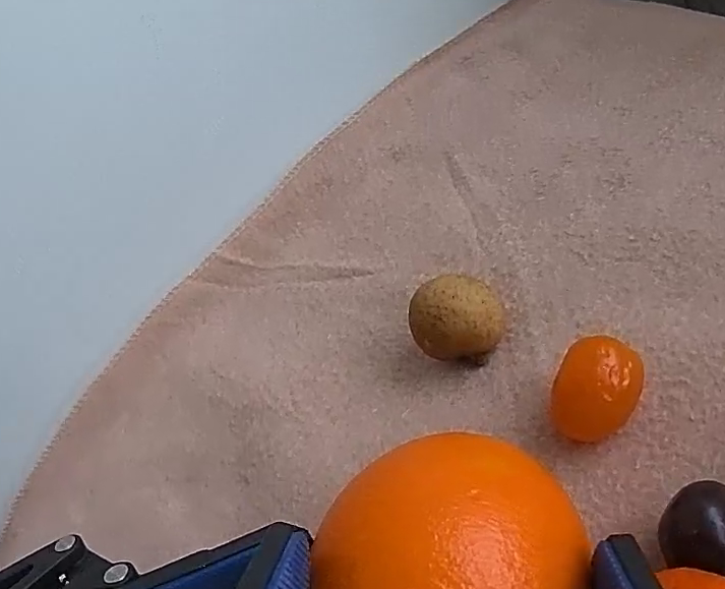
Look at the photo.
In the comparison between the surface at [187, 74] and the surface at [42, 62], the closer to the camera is the surface at [42, 62].
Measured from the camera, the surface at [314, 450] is 8.1 inches away.
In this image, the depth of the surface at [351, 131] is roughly 12.1 inches.
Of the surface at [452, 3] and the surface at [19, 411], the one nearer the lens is the surface at [19, 411].
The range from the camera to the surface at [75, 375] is 11.2 inches.
